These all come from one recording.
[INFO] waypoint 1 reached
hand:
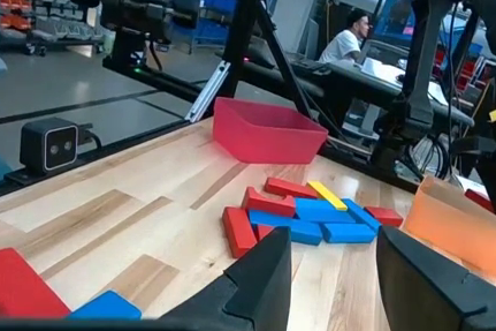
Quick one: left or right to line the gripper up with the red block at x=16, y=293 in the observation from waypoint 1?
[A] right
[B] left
B
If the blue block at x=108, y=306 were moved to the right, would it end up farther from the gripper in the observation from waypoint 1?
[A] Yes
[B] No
B
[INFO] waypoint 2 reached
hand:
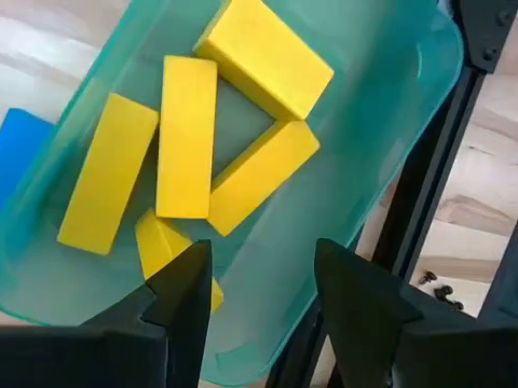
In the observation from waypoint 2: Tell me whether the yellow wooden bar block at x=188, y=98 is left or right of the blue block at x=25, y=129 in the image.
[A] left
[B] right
B
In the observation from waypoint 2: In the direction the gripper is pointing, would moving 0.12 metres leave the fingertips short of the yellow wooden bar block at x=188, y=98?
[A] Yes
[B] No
B
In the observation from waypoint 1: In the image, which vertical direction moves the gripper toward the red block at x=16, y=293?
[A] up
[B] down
B
